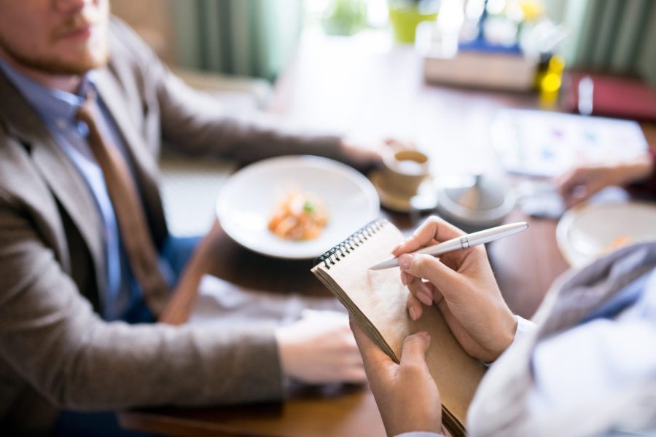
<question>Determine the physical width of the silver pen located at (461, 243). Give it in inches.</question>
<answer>Approximately 0.4 inches.</answer>
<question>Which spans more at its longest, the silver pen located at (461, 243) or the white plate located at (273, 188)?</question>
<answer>The white plate.</answer>
